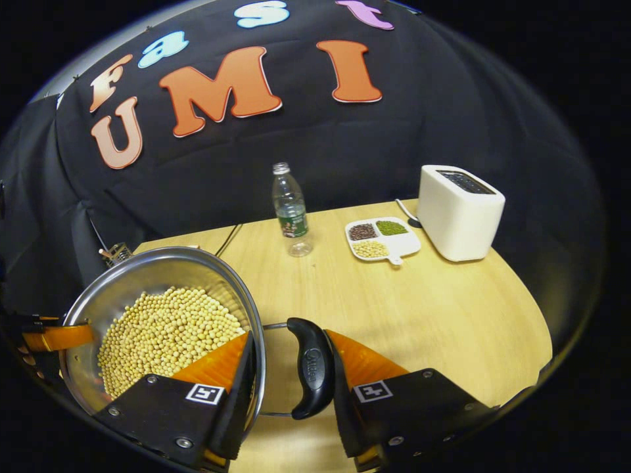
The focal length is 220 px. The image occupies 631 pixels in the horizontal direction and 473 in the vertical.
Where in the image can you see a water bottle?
(290, 210)

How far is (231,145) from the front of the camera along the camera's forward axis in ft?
1.90

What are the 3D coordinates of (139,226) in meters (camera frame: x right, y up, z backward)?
(-0.798, 0.060, -0.716)

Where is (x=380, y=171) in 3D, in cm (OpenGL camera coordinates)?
(23.4, 25.4, -68.4)

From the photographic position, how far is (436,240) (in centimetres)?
39.5

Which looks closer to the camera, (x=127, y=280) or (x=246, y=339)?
(x=246, y=339)

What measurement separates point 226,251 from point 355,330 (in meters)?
0.41

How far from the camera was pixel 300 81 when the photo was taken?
466 millimetres

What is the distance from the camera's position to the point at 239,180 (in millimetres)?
658

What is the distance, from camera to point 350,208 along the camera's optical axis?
67.0 cm

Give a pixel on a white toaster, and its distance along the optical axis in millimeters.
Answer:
(459, 210), 308 millimeters

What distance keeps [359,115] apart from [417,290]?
0.58 meters

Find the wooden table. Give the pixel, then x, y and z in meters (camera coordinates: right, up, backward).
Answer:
(442,315), at (0.217, -0.144, -0.281)

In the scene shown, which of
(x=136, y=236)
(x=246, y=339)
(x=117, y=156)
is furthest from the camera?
(x=136, y=236)

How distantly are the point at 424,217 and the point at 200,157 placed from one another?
0.70 m

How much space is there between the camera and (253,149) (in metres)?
0.60

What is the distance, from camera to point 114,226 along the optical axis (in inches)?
27.10

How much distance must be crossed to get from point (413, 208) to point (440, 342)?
0.45 m

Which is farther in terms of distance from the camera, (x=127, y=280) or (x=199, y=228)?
(x=199, y=228)

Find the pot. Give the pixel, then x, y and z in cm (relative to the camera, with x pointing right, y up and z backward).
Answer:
(153, 276), at (-18.9, -5.3, -19.1)

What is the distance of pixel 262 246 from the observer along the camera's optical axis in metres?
0.54
